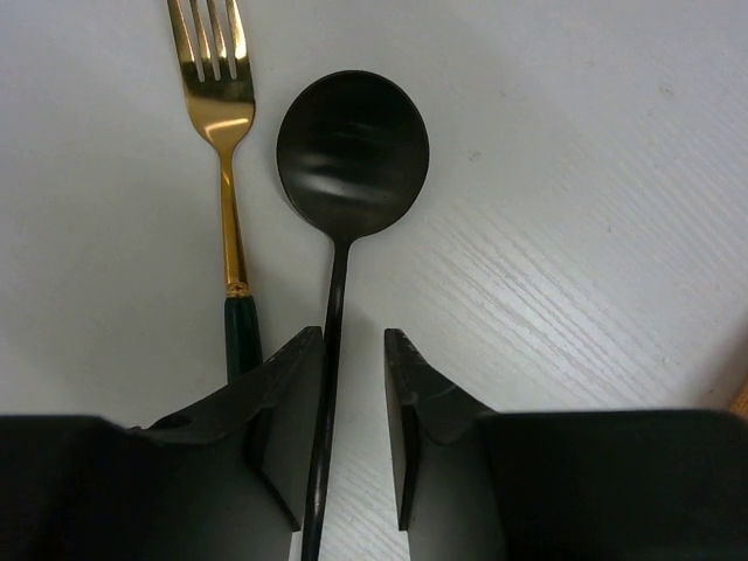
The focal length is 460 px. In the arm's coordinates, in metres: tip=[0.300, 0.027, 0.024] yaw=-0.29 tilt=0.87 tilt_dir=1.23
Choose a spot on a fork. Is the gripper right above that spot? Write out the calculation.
Fork: pixel (216, 73)
Where the gripper would land: (358, 331)
Error right in the image ≈ -0.047 m
Error up in the image ≈ 0.088 m
Image right, in the arm's axes = (cos(yaw), sin(yaw)) = (cos(-0.29), sin(-0.29)) = (0.958, -0.286)
Image up, in the arm's axes = (-sin(yaw), cos(yaw)) = (0.286, 0.958)
Move = error right × image right + error up × image up = -0.047 × (0.958, -0.286) + 0.088 × (0.286, 0.958) = (-0.020, 0.098) m
Goal = tip + move = (0.300, 0.027) + (-0.020, 0.098) = (0.280, 0.125) m
Distance to move = √((-0.020)² + 0.098²) = 0.100 m
Lined up (within 0.02 m)? 0.100 ≥ 0.02, so no
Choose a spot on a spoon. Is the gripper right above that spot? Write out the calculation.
Spoon: pixel (352, 137)
Where the gripper would land: (358, 331)
Error right in the image ≈ -0.002 m
Error up in the image ≈ 0.063 m
Image right, in the arm's axes = (cos(yaw), sin(yaw)) = (cos(-0.29), sin(-0.29)) = (0.958, -0.286)
Image up, in the arm's axes = (-sin(yaw), cos(yaw)) = (0.286, 0.958)
Move = error right × image right + error up × image up = -0.002 × (0.958, -0.286) + 0.063 × (0.286, 0.958) = (0.016, 0.061) m
Goal = tip + move = (0.300, 0.027) + (0.016, 0.061) = (0.316, 0.088) m
Distance to move = √(0.016² + 0.061²) = 0.063 m
Lined up (within 0.02 m)? 0.063 ≥ 0.02, so no
